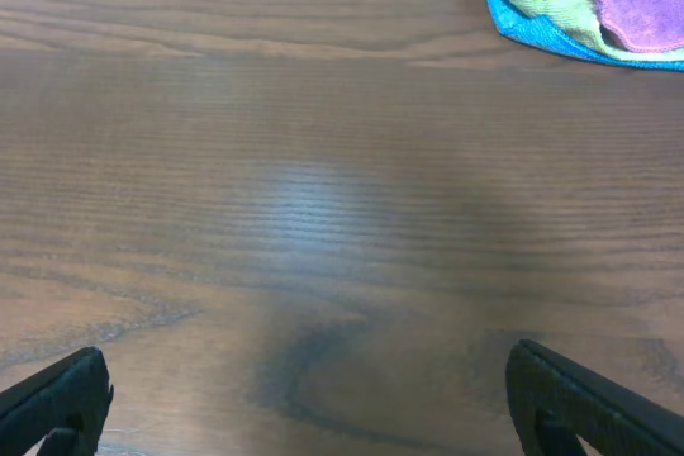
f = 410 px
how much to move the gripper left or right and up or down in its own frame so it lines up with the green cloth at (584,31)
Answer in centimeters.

right by 18.2 cm; up by 7.7 cm

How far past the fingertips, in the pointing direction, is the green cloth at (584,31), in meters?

0.219 m

